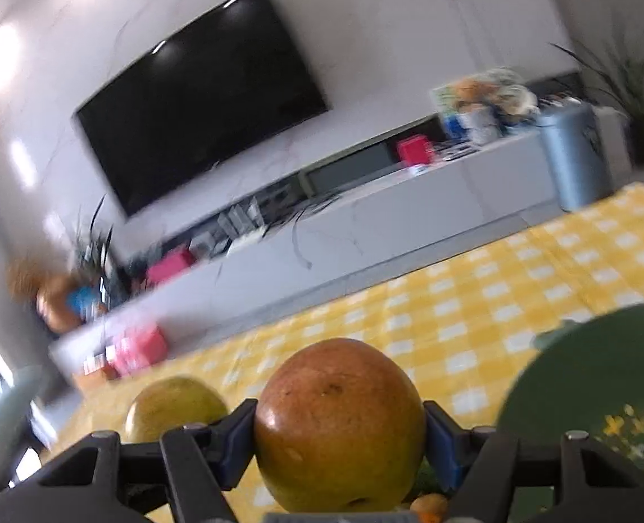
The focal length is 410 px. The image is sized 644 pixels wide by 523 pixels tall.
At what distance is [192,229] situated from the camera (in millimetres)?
2124

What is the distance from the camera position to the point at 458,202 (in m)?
1.64

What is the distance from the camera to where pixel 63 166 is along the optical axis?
81.72 inches

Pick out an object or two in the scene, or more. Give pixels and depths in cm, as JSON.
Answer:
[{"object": "green perforated bowl", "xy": [561, 396], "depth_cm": 22.2}, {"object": "reddish-orange round fruit", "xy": [339, 427], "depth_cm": 9.8}]

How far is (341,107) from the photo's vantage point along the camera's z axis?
5.936ft

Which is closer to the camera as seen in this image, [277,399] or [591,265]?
[277,399]

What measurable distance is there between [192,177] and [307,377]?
1.99 meters

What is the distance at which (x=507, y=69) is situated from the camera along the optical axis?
1.61 metres

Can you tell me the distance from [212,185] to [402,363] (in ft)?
5.84

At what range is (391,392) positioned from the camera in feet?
0.35

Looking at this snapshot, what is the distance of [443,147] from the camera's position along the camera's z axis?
178.3cm

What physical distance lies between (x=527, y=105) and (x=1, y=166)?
118.24 inches

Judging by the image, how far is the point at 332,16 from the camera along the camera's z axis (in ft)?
5.42

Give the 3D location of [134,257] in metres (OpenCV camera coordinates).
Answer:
(-1.063, -0.042, 2.240)

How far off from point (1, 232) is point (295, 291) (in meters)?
2.19

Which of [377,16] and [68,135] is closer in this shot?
[377,16]

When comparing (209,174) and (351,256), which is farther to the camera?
(209,174)

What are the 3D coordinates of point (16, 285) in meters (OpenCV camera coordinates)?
(-1.949, 0.089, 2.176)
